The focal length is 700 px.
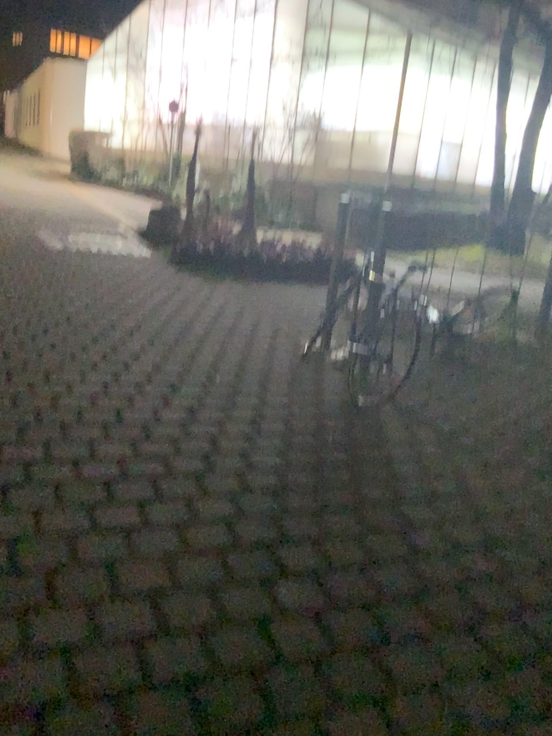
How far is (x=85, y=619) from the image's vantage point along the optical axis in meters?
2.16

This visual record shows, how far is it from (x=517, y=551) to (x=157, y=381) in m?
2.36

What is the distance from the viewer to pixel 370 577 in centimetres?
261

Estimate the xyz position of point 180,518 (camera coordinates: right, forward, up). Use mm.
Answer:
(-380, 2807, -599)

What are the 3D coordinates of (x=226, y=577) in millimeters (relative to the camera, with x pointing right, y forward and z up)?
(-174, 2475, -734)

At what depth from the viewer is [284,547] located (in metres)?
2.71

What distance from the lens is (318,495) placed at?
3175 mm

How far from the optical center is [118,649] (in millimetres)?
2062

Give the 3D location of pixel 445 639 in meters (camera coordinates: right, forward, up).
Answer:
(0.56, 2.33, -0.90)

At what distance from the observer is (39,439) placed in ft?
10.8

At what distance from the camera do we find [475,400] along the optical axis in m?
4.88

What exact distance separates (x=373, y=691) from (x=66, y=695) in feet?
2.82

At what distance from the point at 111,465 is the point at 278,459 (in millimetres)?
823

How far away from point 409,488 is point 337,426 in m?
0.78

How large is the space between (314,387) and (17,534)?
8.29 ft

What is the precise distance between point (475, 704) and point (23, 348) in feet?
11.7

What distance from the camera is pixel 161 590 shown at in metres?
2.35

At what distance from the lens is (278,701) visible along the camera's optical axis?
1.97 meters
